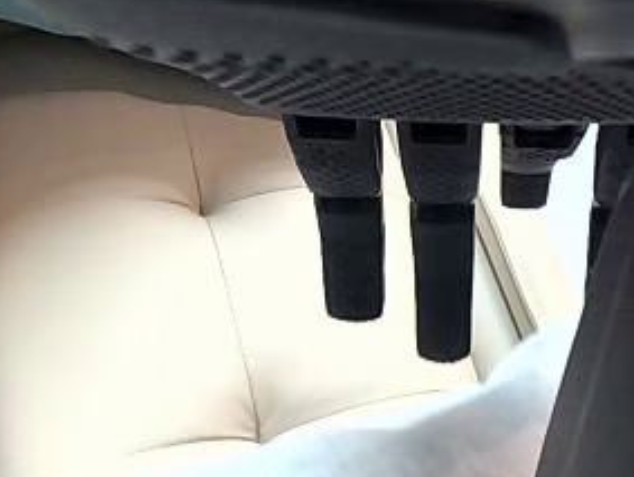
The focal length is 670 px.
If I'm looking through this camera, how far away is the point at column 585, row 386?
60 mm
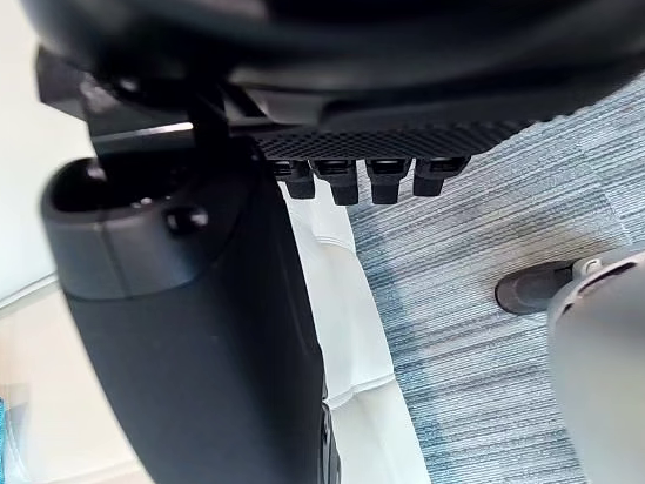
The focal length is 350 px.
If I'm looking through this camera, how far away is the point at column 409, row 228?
636 mm
